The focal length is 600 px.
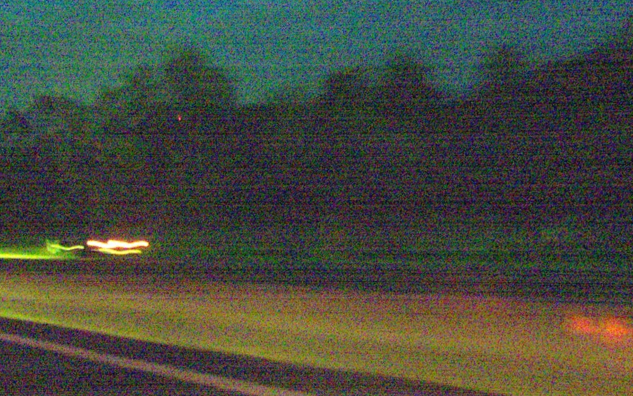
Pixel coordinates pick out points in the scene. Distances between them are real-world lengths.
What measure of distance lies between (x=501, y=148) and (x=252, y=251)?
15358 millimetres

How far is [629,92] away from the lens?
3273cm

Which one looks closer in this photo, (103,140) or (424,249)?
(424,249)

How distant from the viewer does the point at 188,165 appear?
43.2 meters

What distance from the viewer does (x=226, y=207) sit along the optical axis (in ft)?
131

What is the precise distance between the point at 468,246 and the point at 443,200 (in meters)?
3.08

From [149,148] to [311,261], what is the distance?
88.7ft

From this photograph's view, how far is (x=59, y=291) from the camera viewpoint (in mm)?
9618

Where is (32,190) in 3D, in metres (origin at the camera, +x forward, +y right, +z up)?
(53.81, -26.61, 0.74)

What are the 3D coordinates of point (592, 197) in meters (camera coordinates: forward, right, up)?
(29.11, 12.25, -0.04)

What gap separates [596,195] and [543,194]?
2042mm

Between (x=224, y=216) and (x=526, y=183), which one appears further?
(x=224, y=216)

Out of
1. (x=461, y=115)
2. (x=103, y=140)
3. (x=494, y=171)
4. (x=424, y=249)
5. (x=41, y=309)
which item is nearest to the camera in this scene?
(x=41, y=309)

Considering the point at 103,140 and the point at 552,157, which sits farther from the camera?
the point at 103,140

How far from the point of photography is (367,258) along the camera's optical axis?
1218 inches

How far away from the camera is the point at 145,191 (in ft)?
154

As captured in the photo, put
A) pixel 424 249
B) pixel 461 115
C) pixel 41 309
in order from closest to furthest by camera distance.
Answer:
pixel 41 309 → pixel 424 249 → pixel 461 115

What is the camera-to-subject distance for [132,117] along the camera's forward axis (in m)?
49.9

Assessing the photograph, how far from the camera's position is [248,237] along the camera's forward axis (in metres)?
37.9

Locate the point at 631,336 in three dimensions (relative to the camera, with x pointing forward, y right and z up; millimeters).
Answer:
(5149, 2476, -1084)

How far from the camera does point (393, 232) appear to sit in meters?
32.3

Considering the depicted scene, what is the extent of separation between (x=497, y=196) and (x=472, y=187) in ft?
5.94

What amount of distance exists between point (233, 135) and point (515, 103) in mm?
19989
